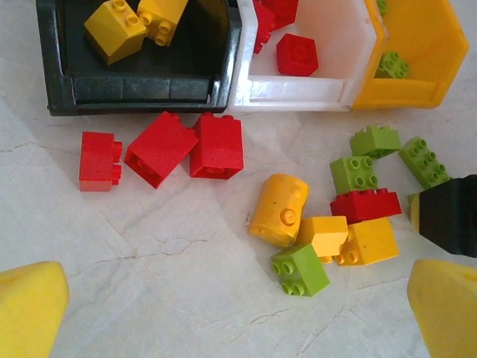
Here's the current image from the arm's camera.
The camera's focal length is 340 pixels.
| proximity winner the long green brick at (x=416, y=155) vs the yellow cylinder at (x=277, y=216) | yellow cylinder |
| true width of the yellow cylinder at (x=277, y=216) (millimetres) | 34 |
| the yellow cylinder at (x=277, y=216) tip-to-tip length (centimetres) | 5.2 |
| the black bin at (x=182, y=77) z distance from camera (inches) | 9.3 |
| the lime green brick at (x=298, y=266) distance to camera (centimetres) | 23.6 |
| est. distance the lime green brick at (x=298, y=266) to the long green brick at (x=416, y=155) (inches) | 7.6 |
